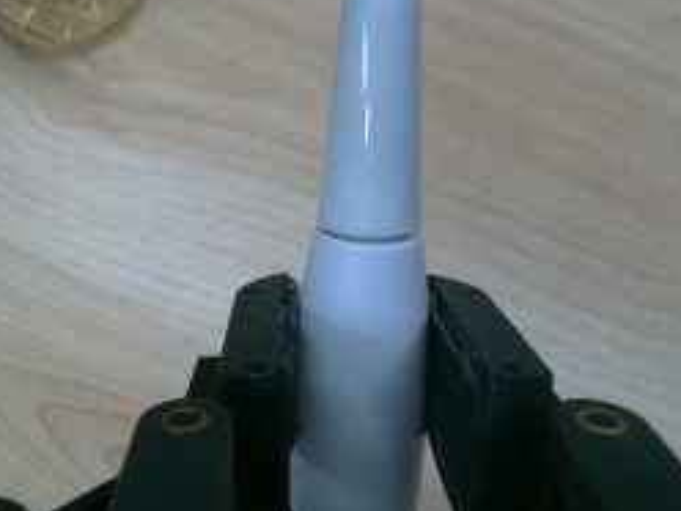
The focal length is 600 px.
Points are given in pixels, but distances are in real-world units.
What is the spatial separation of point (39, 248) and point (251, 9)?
0.122m

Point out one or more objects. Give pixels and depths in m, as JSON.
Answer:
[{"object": "toothbrush", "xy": [363, 369], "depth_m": 0.089}]

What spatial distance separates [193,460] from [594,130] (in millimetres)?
195

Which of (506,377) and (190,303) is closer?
(506,377)

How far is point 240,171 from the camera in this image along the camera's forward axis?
0.213m

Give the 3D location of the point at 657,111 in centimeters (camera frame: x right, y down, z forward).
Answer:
(10.9, -5.0, 21.6)

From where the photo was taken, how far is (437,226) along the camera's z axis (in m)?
0.204

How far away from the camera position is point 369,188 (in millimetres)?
87

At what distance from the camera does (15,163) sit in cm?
21.8

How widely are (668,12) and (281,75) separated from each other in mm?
143

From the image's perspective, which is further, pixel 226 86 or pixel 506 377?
pixel 226 86

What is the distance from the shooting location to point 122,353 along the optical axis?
19.3 centimetres

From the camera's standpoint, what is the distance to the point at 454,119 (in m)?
0.217

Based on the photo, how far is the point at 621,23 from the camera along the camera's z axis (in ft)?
0.748

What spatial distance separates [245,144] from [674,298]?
0.496 ft

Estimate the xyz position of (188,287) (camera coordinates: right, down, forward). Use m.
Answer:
(-0.052, 0.011, 0.200)

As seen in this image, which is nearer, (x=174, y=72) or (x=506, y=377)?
(x=506, y=377)

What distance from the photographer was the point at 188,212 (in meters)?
0.209
